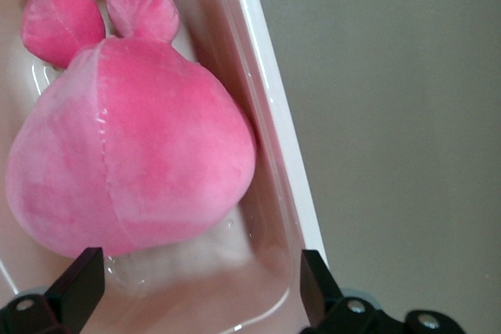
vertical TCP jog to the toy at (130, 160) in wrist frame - 1.7 inches up
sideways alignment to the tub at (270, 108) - 1.4 inches right
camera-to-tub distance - 7.9 inches
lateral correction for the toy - 1.7 inches left
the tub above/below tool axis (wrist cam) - 2.8 inches up
